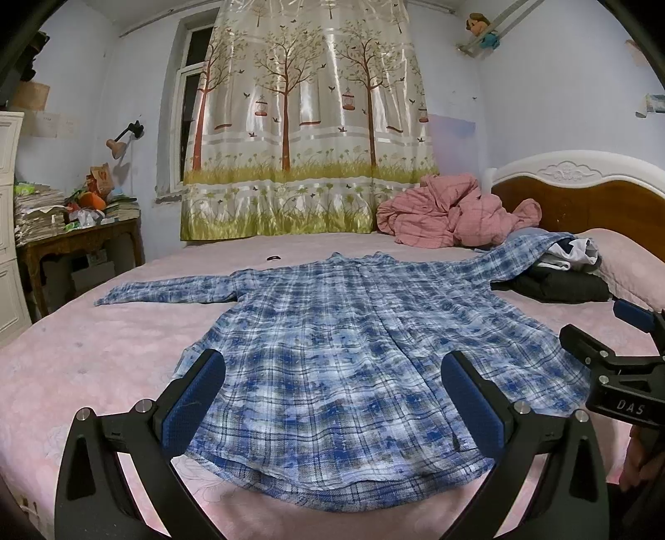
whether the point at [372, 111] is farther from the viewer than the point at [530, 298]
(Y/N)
Y
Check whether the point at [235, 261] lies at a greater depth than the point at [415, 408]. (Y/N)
Y
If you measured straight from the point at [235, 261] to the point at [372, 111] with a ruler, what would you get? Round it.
Around 116 cm
